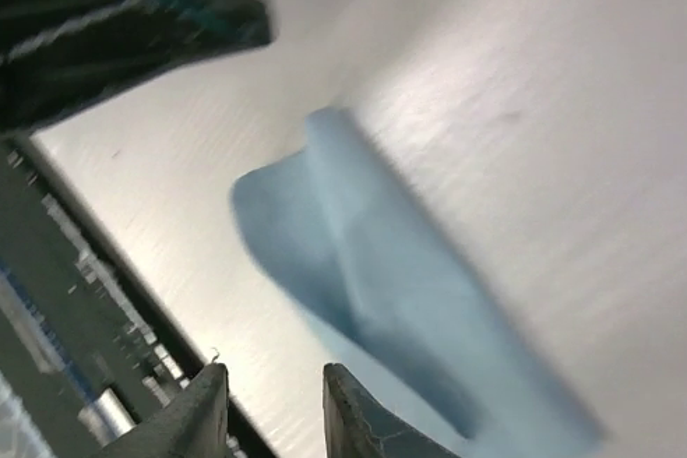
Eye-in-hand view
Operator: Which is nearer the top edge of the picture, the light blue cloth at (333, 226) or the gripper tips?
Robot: the light blue cloth at (333, 226)
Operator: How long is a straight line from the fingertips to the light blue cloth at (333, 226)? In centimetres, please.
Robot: 6.8 cm
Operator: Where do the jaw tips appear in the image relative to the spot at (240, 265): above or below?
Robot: below
